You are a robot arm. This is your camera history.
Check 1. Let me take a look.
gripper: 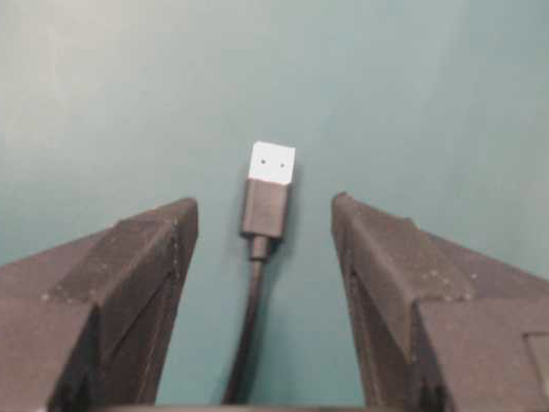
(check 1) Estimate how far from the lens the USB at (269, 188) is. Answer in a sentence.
The USB at (269, 188) has a depth from the camera of 16.8 cm.
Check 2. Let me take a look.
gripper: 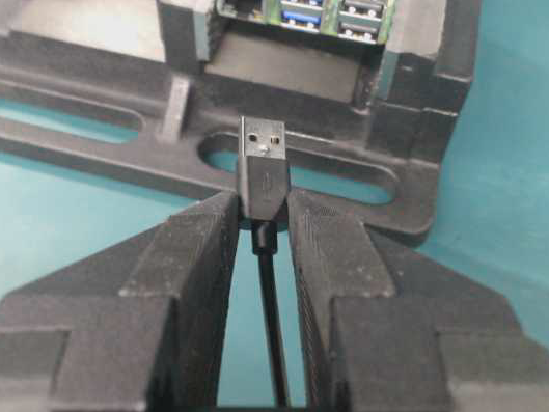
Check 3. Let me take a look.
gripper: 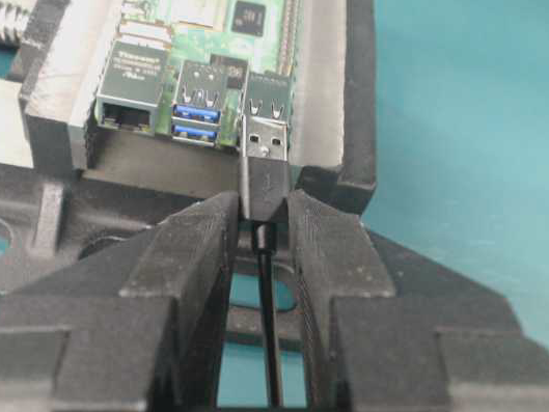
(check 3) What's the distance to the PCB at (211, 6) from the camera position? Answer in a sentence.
The z-distance from the camera to the PCB at (211, 6) is 23.6 cm.
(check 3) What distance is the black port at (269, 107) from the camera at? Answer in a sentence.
The distance from the camera to the black port at (269, 107) is 19.6 cm.
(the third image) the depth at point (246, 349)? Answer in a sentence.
The camera is separated from point (246, 349) by 22.9 cm.
